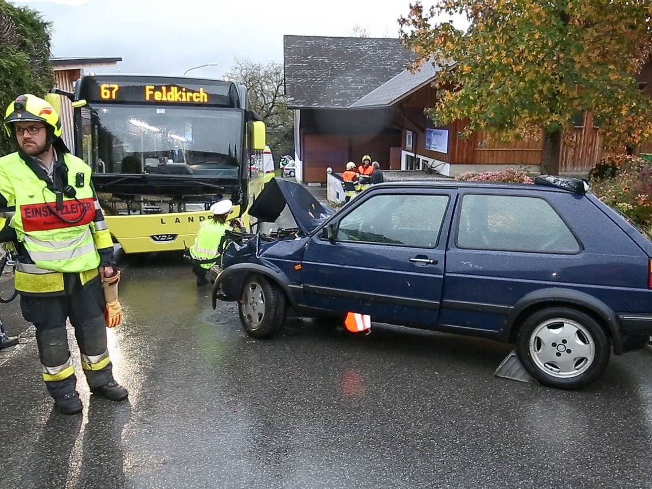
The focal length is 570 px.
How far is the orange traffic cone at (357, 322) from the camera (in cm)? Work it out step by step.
Endpoints: (343, 322), (371, 322)
Real size: about 24.7 cm
Size in the image = 371 - 343 = 28 px
Distance = focal length * real size / size in the image = 570 * 24.7 / 28 = 502.8 cm
